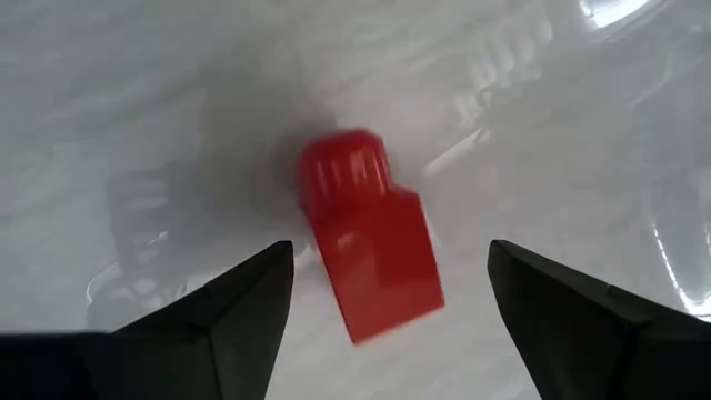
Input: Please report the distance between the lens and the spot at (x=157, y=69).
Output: 0.108 m or so.
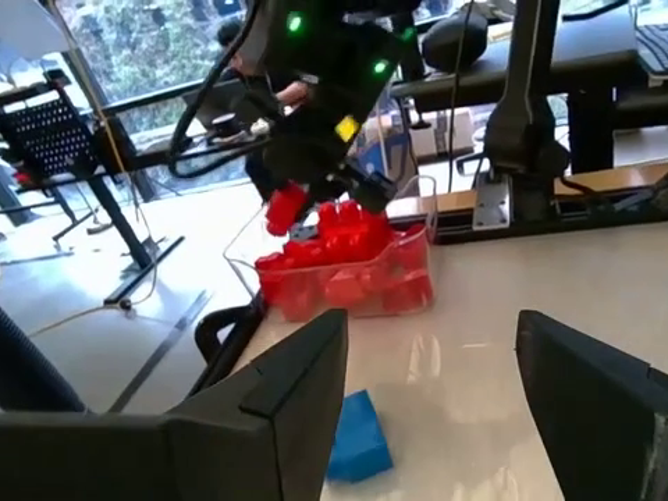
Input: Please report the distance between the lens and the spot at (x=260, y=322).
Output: 0.601 m or so.
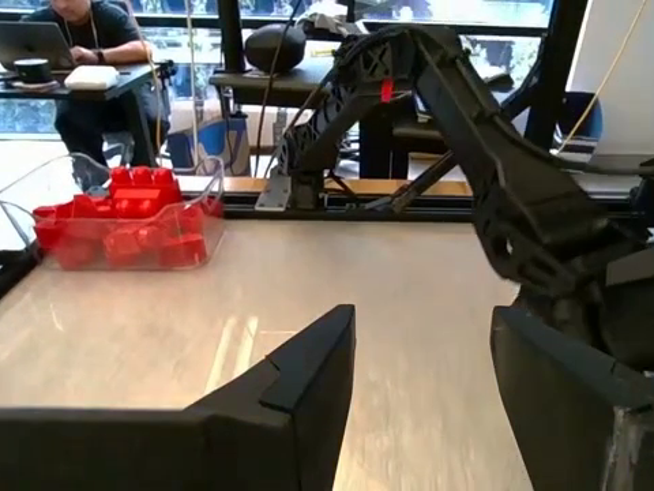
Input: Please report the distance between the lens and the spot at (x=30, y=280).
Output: 0.616 m or so.
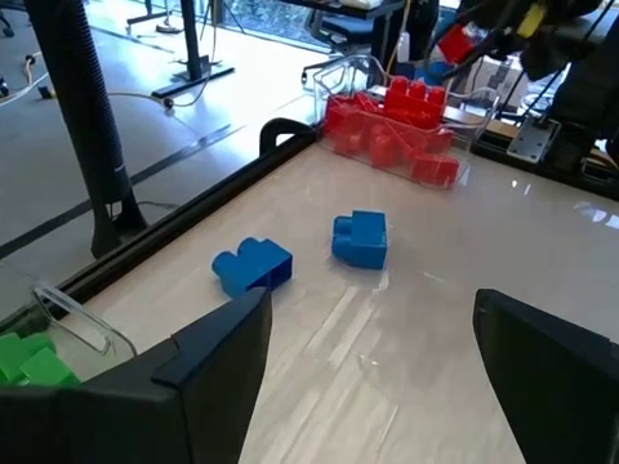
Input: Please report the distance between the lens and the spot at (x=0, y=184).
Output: 1.969 m or so.
